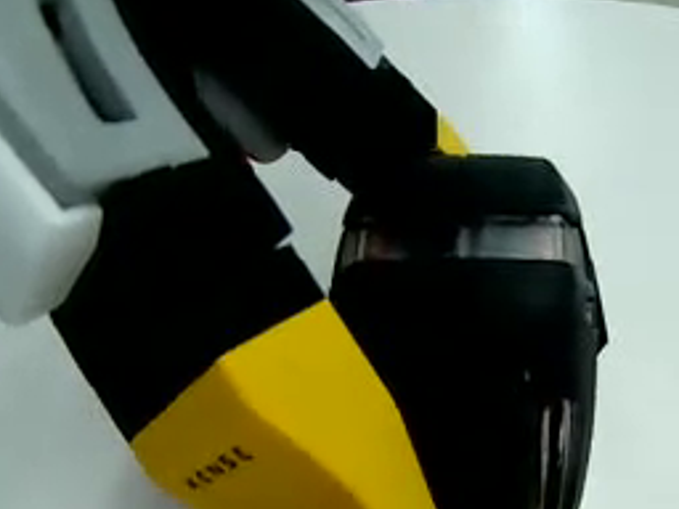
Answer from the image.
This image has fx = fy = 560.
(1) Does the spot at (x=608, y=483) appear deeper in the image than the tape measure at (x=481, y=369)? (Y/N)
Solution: Y
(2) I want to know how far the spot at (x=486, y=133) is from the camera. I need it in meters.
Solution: Approximately 0.27 m
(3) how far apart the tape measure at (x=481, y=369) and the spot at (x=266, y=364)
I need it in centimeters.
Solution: Approximately 3 cm
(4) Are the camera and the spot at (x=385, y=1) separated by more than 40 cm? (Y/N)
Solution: Y
